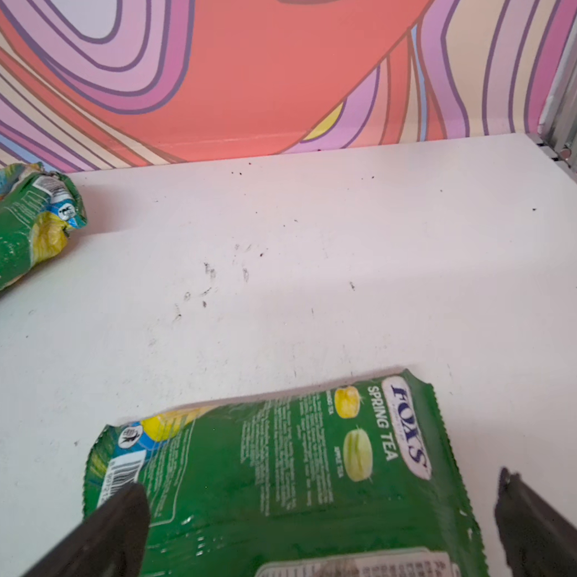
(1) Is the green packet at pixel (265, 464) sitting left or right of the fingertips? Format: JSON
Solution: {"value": "left"}
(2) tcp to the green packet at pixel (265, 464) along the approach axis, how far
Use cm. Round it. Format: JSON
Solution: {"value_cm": 4}
